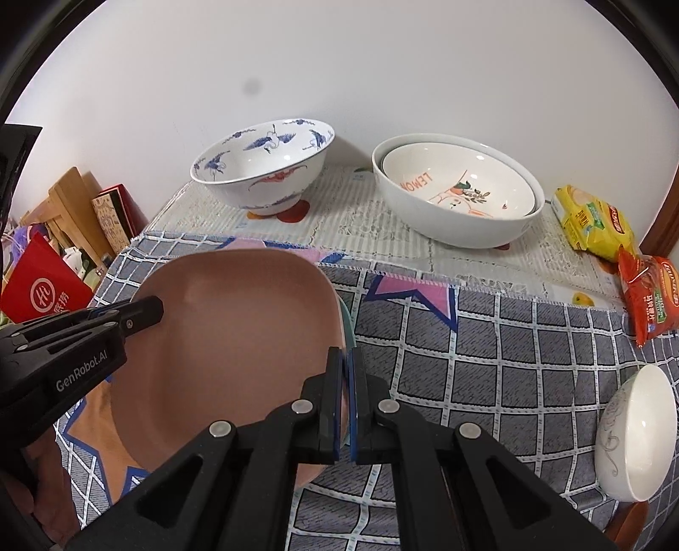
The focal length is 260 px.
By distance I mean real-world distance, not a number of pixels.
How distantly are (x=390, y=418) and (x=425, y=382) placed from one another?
4.68 inches

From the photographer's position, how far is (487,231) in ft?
0.643

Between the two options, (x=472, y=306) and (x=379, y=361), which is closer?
(x=379, y=361)

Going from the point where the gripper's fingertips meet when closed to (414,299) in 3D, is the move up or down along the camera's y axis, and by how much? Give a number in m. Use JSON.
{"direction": "up", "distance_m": 0.028}

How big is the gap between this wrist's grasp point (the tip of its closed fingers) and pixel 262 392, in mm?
60

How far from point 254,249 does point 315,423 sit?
0.395ft

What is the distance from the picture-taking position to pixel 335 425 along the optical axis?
7.1 centimetres

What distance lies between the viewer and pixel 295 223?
0.294m

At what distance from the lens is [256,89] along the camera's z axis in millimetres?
287

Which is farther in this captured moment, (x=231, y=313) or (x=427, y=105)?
(x=427, y=105)

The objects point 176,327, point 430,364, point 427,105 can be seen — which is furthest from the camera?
point 427,105

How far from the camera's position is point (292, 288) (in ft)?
0.536

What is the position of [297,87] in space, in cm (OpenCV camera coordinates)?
(-6.7, -28.3, 28.2)

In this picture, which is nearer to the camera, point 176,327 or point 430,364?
point 176,327

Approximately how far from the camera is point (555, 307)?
194mm

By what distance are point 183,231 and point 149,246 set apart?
2.25 inches

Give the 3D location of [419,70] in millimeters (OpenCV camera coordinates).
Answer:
(95, -279, 237)

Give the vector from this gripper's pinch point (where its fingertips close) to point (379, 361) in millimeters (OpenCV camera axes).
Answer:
(24, 17, 55)

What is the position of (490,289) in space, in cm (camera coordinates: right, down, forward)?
(13.2, 0.1, 21.2)

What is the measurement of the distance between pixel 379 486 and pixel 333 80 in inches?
17.00

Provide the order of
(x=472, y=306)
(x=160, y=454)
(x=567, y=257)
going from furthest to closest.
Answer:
(x=567, y=257)
(x=472, y=306)
(x=160, y=454)

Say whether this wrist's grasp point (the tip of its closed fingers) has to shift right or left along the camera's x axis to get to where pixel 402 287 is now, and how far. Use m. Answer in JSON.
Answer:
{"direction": "right", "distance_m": 0.047}

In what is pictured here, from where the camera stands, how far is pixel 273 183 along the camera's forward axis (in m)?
0.237

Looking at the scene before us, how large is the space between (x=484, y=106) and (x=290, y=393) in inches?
15.52

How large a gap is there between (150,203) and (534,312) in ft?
2.518

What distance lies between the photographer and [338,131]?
332 mm

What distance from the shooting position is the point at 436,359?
0.611 ft
